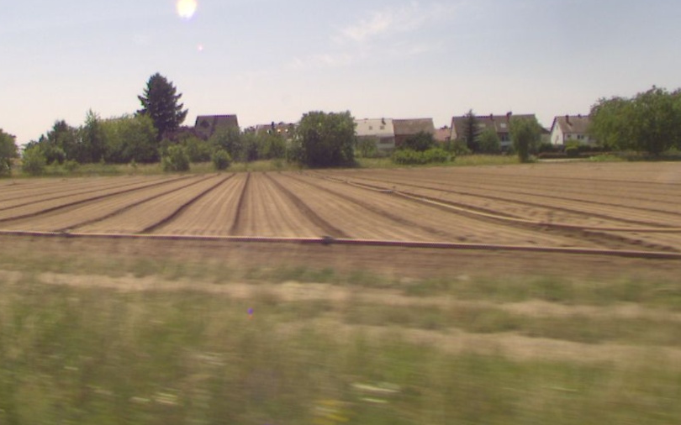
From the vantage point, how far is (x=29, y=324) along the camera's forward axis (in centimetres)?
623

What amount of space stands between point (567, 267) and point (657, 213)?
13.5m

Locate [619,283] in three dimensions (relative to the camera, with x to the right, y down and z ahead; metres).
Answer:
(2.76, 0.67, 8.90)

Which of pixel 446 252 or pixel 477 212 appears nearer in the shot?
pixel 446 252

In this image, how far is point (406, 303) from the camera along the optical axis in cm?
826

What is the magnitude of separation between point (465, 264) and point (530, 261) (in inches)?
51.7

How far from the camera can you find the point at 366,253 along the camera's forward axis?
13150mm

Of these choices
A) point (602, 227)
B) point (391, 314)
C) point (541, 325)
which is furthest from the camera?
point (602, 227)

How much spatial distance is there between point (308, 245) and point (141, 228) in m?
6.39

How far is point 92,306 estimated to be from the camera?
18.3 ft

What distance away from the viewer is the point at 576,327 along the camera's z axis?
7.16 metres

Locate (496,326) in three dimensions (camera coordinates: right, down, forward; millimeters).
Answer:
(1268, 908, 7242)

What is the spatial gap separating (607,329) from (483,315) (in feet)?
3.29

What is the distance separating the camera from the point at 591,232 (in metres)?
17.7

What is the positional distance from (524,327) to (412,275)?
299 centimetres

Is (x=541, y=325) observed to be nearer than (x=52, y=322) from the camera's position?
No

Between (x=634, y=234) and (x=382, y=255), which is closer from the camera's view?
(x=382, y=255)

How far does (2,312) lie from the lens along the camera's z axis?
5.81 meters

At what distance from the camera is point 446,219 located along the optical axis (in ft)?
71.0

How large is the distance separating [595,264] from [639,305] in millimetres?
3386

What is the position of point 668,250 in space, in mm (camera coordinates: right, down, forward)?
(5293, 574, 14586)

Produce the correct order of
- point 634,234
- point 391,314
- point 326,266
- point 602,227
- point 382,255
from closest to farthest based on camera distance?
point 391,314 < point 326,266 < point 382,255 < point 634,234 < point 602,227

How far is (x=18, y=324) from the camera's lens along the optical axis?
6.14 meters
